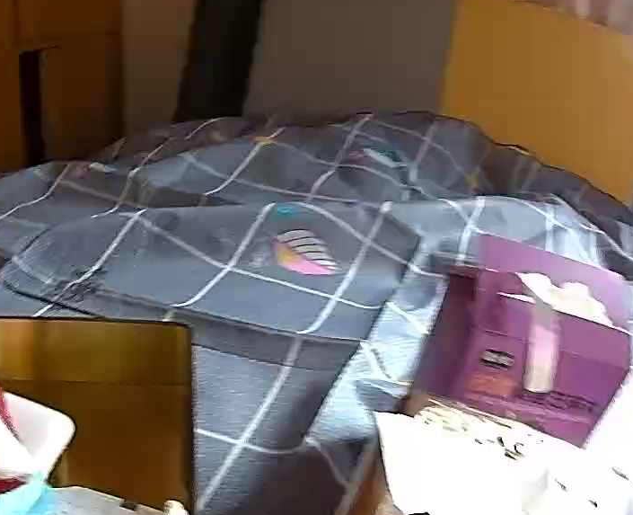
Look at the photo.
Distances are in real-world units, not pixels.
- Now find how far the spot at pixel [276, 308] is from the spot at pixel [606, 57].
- It comes to 796 millimeters.
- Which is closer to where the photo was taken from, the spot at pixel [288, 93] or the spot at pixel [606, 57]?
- The spot at pixel [606, 57] is closest.
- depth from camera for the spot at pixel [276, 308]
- About 462 millimeters from the camera.
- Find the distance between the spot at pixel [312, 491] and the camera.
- 288 millimeters or so.
